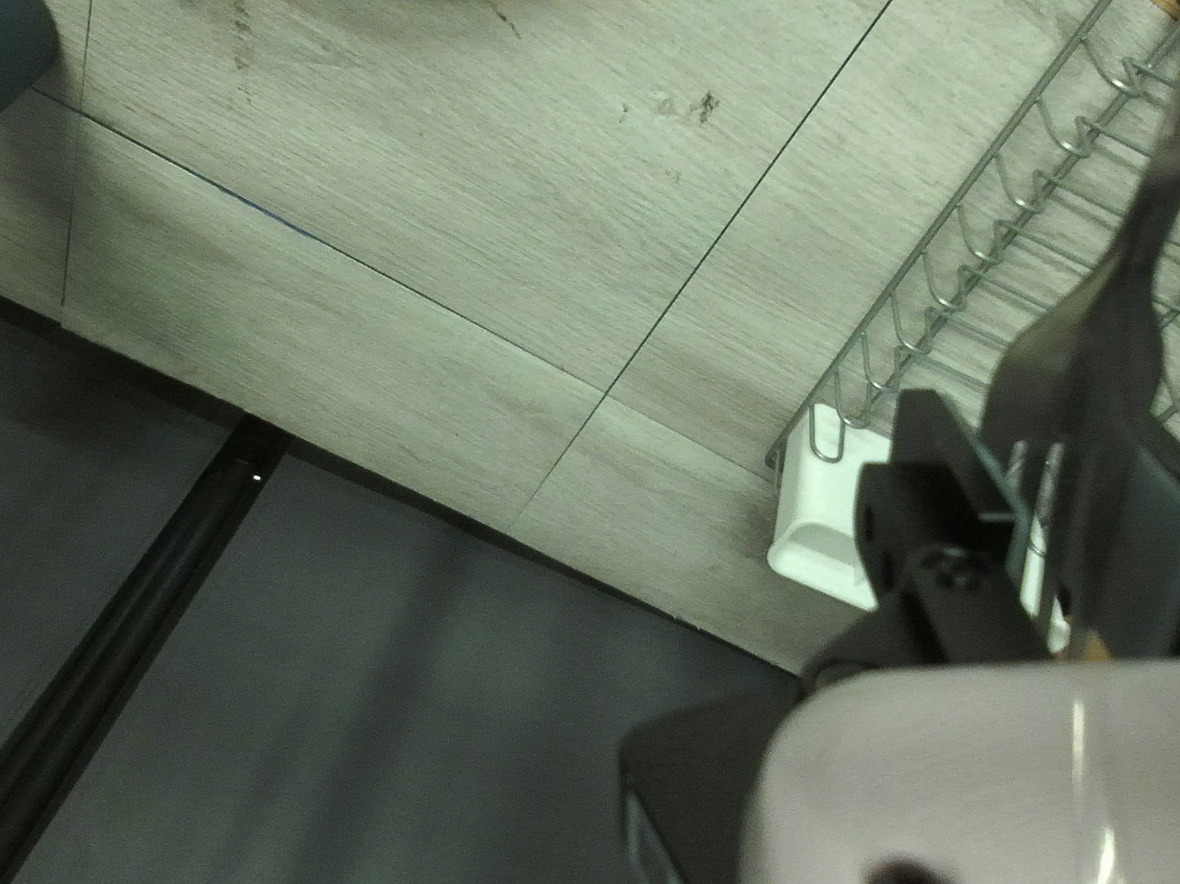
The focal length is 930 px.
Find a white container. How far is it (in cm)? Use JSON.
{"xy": [814, 550], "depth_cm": 45.9}
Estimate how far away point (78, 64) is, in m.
0.46
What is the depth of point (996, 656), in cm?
10.1
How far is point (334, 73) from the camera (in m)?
0.44
